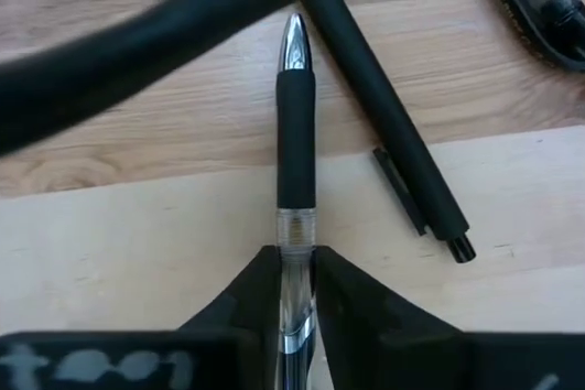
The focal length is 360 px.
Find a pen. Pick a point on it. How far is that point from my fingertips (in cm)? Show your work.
Where the fingertips would meet: pixel (300, 264), depth ≈ 11.0 cm
Pen: pixel (295, 76), depth ≈ 10.1 cm
Ahead = object depth − fingertip depth = 10.1 − 11.0 = -0.9 cm
Right of the fingertips ≈ -0.2 cm
Down from the fingertips ≈ -5.5 cm
Straight-line distance = √(ahead² + right² + down²) = √((-0.9)² + (-0.2)² + (-5.5)²) = 5.6 cm
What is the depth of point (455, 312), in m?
0.120
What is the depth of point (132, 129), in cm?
11.0
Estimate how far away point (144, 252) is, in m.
0.116
